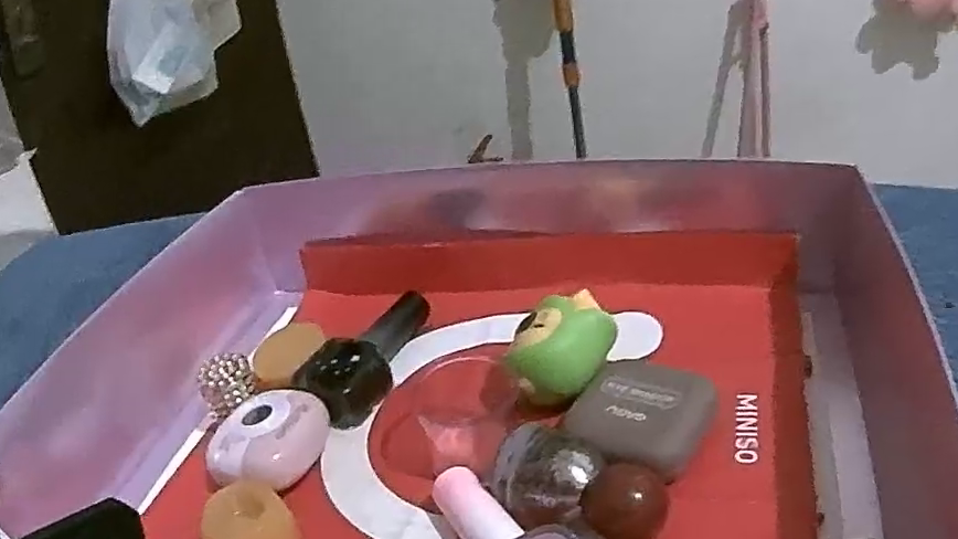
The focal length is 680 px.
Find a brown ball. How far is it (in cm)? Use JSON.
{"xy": [624, 503], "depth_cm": 19.9}
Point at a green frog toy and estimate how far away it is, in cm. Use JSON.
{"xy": [559, 345], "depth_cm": 24.9}
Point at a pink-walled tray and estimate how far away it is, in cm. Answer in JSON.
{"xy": [927, 383], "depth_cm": 16.9}
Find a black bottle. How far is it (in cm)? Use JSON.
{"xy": [359, 366], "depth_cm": 27.5}
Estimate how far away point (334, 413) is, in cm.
27.0
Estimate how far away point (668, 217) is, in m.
0.299
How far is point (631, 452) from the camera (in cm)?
21.8
